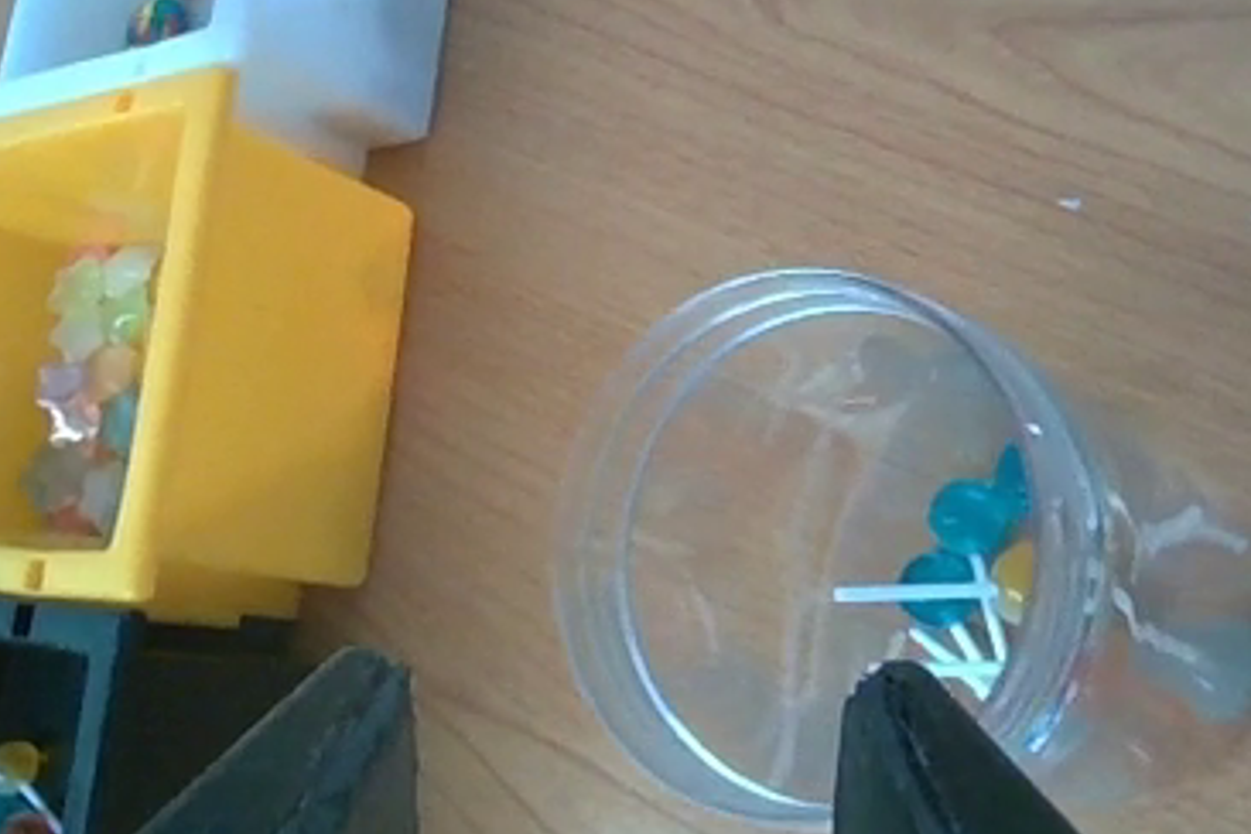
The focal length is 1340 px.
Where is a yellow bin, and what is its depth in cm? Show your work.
Pixel: (285, 258)
Opposite edges: (83, 599), (143, 86)
Size in the image = √((143 − 83)² + (599 − 86)²) = 516 px
Physical size ≈ 11.8 cm
Distance = focal length × physical size ÷ size in the image = 1340 × 11.8 ÷ 516 = 30.6 cm
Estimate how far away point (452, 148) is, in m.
0.368
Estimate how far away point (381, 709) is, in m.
0.081
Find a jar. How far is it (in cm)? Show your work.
Pixel: (770, 456)
Opposite edges: (558, 546), (1249, 546)
Size in the image = 1249 − 558 = 691 px
Physical size ≈ 14.5 cm
Distance = focal length × physical size ÷ size in the image = 1340 × 14.5 ÷ 691 = 28.1 cm
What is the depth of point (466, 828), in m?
0.301
